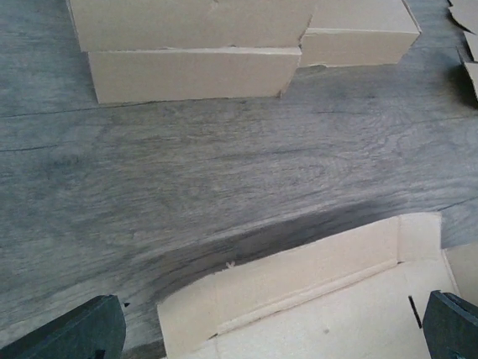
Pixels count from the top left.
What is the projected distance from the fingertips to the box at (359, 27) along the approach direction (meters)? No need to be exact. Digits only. 0.34
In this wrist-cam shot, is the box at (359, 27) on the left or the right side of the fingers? right
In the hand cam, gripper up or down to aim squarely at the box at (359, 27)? up
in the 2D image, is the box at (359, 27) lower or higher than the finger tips higher
